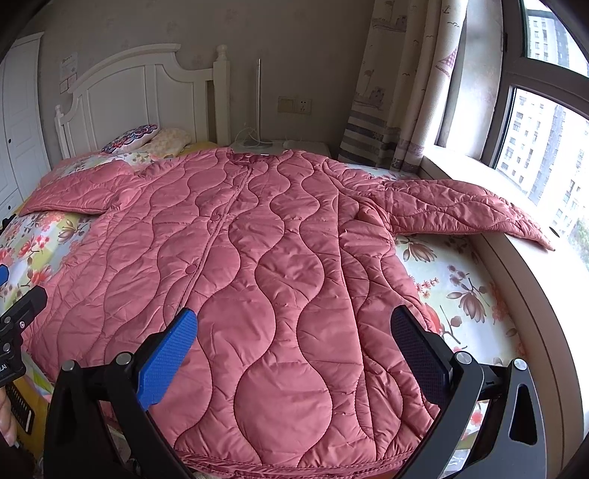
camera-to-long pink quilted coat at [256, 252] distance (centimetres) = 28
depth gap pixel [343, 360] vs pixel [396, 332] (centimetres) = 9
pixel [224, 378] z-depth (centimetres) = 16
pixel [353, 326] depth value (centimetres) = 21
